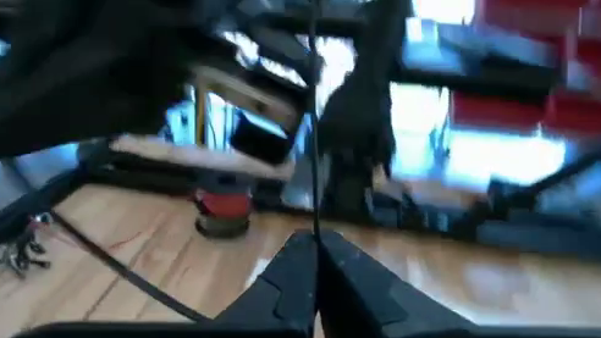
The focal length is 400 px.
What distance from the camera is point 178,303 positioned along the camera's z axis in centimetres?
36.7

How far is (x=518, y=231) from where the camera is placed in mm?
588

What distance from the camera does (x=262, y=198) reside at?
57.2 cm

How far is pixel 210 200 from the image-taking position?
48.6cm

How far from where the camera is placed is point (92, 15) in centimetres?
16.1

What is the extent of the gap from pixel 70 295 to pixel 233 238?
7.64 inches

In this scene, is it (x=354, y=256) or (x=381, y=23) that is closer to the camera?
(x=354, y=256)

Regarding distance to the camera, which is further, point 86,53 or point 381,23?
point 381,23

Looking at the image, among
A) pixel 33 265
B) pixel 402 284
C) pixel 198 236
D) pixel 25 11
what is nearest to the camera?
pixel 402 284

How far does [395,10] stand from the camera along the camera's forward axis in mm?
491

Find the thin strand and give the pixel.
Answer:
[313, 104]

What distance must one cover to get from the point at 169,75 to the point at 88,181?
1.556 ft

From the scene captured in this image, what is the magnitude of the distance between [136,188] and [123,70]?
1.486 ft

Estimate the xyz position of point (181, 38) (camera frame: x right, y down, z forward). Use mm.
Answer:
(-54, -59, 176)

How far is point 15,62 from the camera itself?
0.144 metres

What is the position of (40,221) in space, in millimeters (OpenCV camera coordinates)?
(-306, 62, 438)

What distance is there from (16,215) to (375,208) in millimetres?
460

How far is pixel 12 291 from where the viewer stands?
343 millimetres
